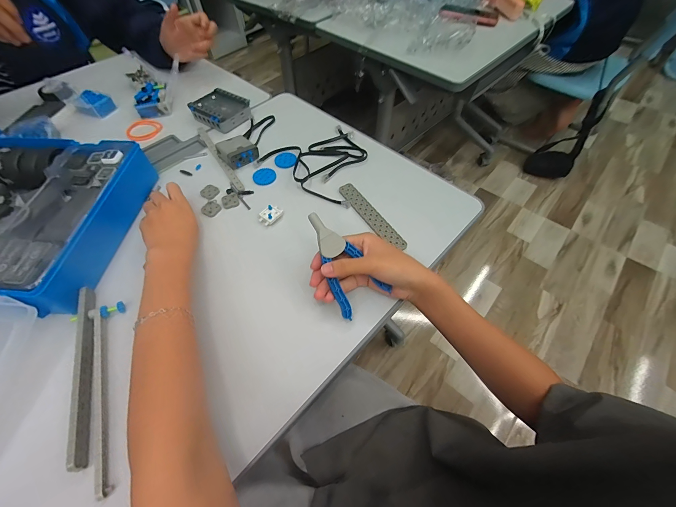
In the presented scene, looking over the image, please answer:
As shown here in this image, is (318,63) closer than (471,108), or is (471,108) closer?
(318,63)

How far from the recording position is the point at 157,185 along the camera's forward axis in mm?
496

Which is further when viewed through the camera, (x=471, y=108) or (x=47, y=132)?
(x=471, y=108)

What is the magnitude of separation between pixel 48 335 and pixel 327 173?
1.415 feet

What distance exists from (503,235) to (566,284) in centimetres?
27.1

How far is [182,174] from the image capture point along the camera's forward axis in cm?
51.3

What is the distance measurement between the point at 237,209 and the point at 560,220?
1.32 meters

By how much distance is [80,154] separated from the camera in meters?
0.44

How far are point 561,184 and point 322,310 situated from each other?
1423 mm

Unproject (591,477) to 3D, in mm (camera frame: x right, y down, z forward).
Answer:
(205, 181, 240)

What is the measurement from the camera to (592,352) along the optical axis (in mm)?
936

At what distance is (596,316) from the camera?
0.99 metres

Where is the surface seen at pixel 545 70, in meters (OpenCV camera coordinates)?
(0.861, -0.758, 1.230)

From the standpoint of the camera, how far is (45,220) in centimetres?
41.5

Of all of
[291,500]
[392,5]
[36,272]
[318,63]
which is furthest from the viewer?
[318,63]

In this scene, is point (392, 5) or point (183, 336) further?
point (392, 5)

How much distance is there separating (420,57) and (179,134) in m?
0.62

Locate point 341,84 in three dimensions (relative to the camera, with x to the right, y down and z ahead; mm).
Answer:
(15, -758, 1332)

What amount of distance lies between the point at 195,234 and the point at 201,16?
498 millimetres

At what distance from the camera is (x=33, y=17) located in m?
0.65

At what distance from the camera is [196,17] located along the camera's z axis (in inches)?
23.94

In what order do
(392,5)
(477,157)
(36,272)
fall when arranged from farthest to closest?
(477,157), (392,5), (36,272)

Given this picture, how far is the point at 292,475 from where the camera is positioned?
0.46 meters
